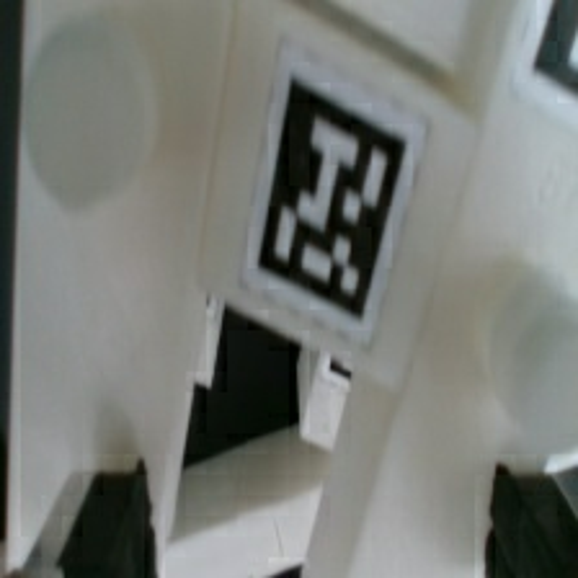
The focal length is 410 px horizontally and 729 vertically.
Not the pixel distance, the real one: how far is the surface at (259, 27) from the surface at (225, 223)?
Roughly 0.019 meters.
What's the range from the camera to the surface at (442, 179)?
Roughly 0.068 meters.
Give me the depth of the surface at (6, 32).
Roughly 0.157 meters.
